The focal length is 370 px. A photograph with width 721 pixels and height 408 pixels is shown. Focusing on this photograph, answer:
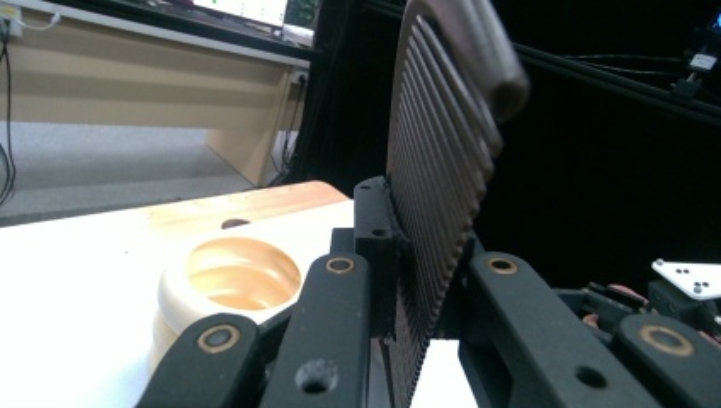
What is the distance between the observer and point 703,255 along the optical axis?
92.4 centimetres

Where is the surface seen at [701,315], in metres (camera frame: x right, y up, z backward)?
(0.303, -0.099, -0.326)

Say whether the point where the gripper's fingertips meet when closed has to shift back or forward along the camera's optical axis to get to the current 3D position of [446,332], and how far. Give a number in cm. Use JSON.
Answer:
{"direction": "back", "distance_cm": 2.7}

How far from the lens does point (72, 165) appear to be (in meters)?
1.637

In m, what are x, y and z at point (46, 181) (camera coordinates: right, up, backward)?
(-1.279, 0.095, -1.492)

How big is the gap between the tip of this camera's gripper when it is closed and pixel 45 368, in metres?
0.284

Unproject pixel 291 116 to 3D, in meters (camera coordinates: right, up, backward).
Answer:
(-0.350, 0.448, -1.881)

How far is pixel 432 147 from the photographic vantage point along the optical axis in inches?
2.86

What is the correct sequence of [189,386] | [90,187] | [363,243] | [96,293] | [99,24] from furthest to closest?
[90,187] > [99,24] > [96,293] > [363,243] > [189,386]

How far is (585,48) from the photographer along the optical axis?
1.021 m

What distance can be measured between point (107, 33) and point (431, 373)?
1.444 metres

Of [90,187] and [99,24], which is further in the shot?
[90,187]

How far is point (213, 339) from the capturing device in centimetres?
5.9

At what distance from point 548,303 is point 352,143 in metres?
1.457

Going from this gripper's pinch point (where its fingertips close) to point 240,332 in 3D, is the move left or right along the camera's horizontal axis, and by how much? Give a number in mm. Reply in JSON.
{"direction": "left", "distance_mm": 29}

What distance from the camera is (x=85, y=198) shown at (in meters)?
1.474

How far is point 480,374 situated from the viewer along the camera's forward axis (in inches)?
2.89

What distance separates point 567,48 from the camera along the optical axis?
104.2 cm

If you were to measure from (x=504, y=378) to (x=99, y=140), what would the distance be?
231.1 centimetres

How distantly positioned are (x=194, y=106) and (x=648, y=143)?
1.580m

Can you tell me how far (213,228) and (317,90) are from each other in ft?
3.603

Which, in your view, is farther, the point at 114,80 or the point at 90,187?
the point at 90,187

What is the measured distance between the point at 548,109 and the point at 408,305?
45.28 inches

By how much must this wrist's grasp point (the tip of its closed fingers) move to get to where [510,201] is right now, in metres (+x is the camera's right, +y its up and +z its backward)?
(0.469, 0.011, -1.059)

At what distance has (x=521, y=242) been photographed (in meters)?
1.177

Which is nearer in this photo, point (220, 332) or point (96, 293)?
point (220, 332)

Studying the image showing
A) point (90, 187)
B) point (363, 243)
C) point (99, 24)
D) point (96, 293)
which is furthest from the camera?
point (90, 187)
